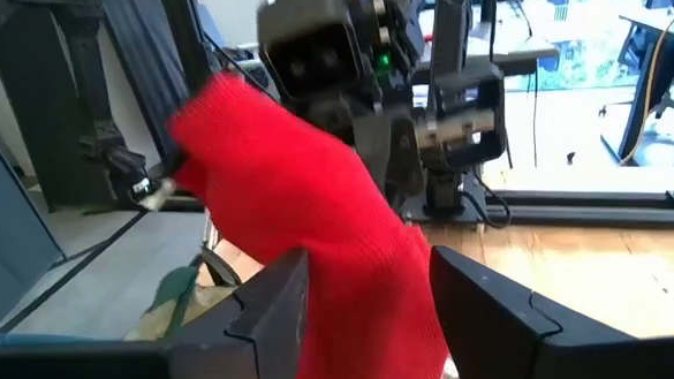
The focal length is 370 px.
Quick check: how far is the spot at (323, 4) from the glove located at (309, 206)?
Around 0.120m.
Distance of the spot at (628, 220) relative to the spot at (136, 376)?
Around 0.645m.
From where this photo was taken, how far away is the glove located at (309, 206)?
Around 0.109m.
